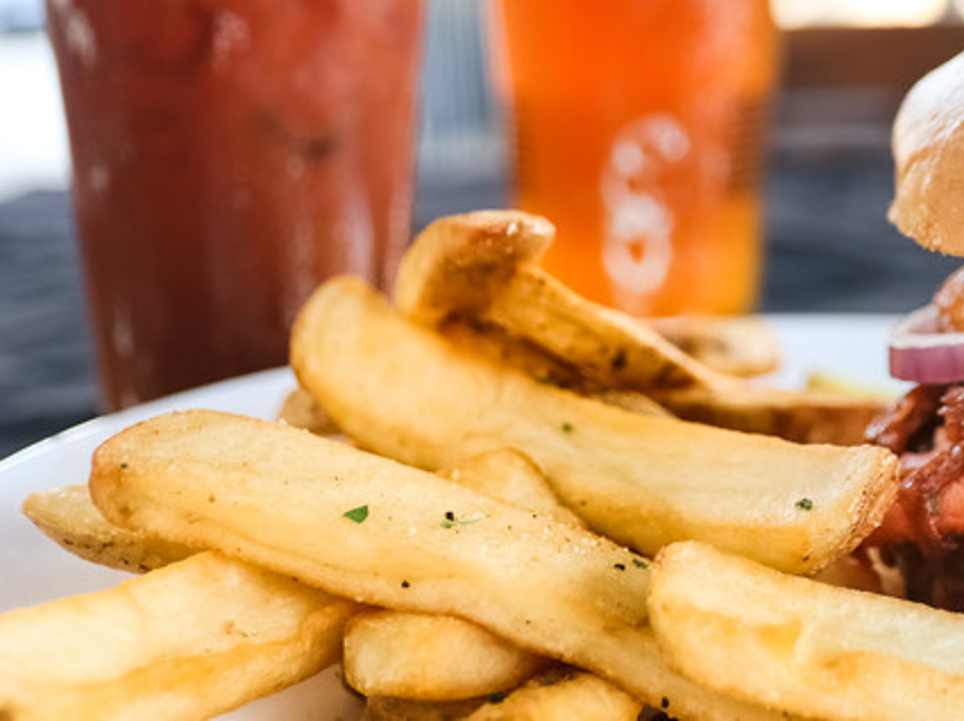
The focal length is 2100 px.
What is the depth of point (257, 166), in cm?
46.1
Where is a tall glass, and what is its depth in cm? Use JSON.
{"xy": [230, 53], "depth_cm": 45.3}
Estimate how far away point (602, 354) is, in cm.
36.3
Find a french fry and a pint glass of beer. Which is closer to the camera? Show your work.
French fry: pixel (586, 440), depth ~ 34.4 cm
Pint glass of beer: pixel (631, 39), depth ~ 55.1 cm
Comparison: 34.4 < 55.1
Closer to the camera: french fry
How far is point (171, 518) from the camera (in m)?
0.304
